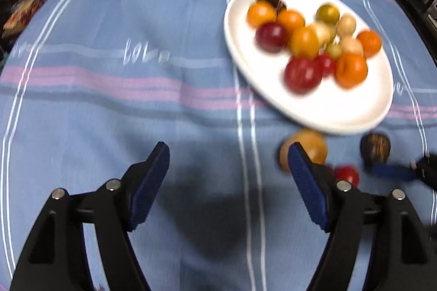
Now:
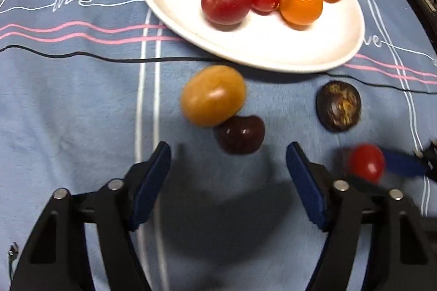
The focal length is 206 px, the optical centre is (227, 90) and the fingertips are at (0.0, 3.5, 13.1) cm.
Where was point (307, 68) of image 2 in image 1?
[358, 126]
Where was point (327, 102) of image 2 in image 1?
[370, 150]
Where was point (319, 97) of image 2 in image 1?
[363, 145]
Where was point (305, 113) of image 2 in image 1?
[354, 159]
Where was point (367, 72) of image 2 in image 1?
[393, 118]
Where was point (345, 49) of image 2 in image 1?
[382, 106]
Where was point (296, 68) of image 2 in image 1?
[351, 127]
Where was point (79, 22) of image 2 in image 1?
[165, 78]
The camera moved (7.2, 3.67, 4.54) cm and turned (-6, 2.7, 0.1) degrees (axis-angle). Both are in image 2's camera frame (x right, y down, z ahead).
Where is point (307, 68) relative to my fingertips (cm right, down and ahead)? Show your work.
In image 1: (358, 126)
Lens distortion: too large to triangulate
Depth by eye ≈ 14.0 cm
Right of the camera ≈ 5.7 cm
Down from the camera ≈ -1.6 cm
From the fingertips = (right, down, depth) - fingertips = (5.7, -1.6, 14.0) - (0.0, 3.5, 13.1) = (5.7, -5.1, 0.9) cm
Between the fingers? no
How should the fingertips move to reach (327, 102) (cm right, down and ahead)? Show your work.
In image 1: (370, 150)
Lens distortion: too large to triangulate
Depth by eye ≈ 15.4 cm
Right of the camera ≈ 8.2 cm
Down from the camera ≈ 1.0 cm
From the fingertips = (right, down, depth) - fingertips = (8.2, 1.0, 15.4) - (0.0, 3.5, 13.1) = (8.2, -2.5, 2.3) cm
Between the fingers? no
